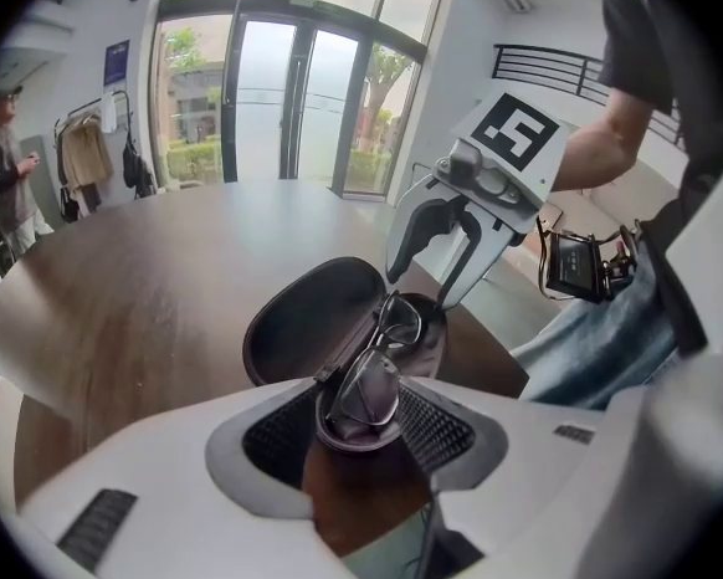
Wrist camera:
Which of these two is further from the camera: pixel (341, 165), pixel (191, 332)?
a. pixel (191, 332)
b. pixel (341, 165)
b.
Estimate how far pixel (319, 137) lies from pixel (450, 291) in the physical scene.
a. 1615 mm
b. 987 mm
c. 2643 mm
c.
Next, the distance between pixel (495, 255) and pixel (341, 165).
a. 2690 mm
b. 3862 mm
a.
When you look at this picture and think about how far things are from the camera, which would you say is nearer, pixel (495, 255) or pixel (312, 164)?
a. pixel (312, 164)
b. pixel (495, 255)
b.
Answer this for the image: pixel (319, 137) closer to the camera than pixel (450, 291)?
a. Yes
b. No
b.
how far away is pixel (231, 326) from the camera in this shot
a. 611 mm
b. 1217 mm
c. 154 mm
d. 307 mm
c.
Pixel (191, 332) and pixel (231, 326): distance?
a. 40 mm
b. 85 mm
c. 19 mm
d. 179 mm
a.
